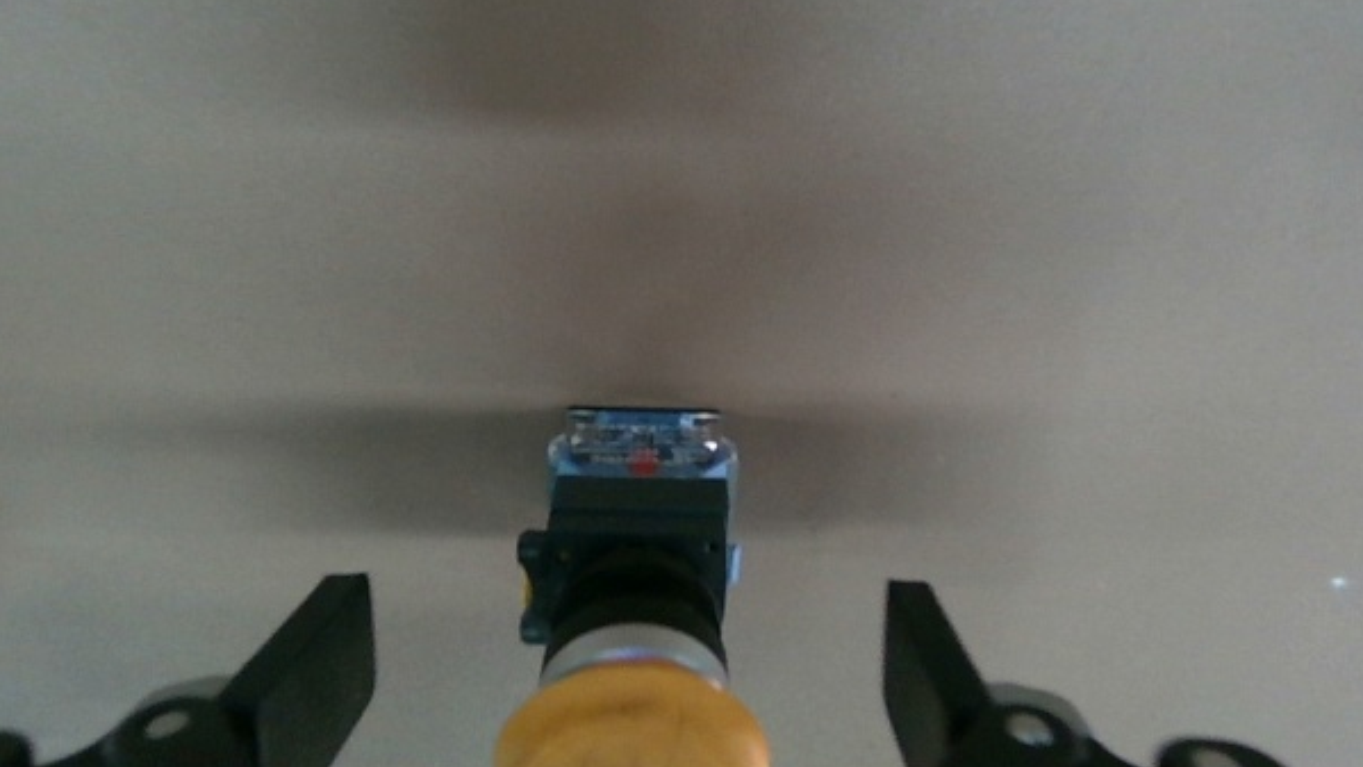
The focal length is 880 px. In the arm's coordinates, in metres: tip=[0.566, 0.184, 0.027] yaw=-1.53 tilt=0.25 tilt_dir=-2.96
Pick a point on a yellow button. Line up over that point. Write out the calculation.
Yellow button: pixel (629, 763)
Going straight down, the gripper lands at: (639, 499)
Gap right in the picture ≈ 0.001 m
Gap up in the picture ≈ 0.014 m, ignoring height (the point only appears below the landing spot because of the viewpoint)
Picture right, in the arm's axes = (cos(yaw), sin(yaw)) = (cos(-1.53), sin(-1.53)) = (0.041, -0.999)
Picture up, in the arm's axes = (-sin(yaw), cos(yaw)) = (0.999, 0.041)
Move = gap right × picture right + gap up × picture up = 0.001 × (0.041, -0.999) + 0.014 × (0.999, 0.041) = (0.014, 0.000) m
Goal = tip + move = (0.566, 0.184) + (0.014, 0.000) = (0.580, 0.184) m
Length of the move = √(0.014² + 0.000²) = 0.014 m
Already lined up (within 0.02 m)? 0.014 < 0.02, so yes
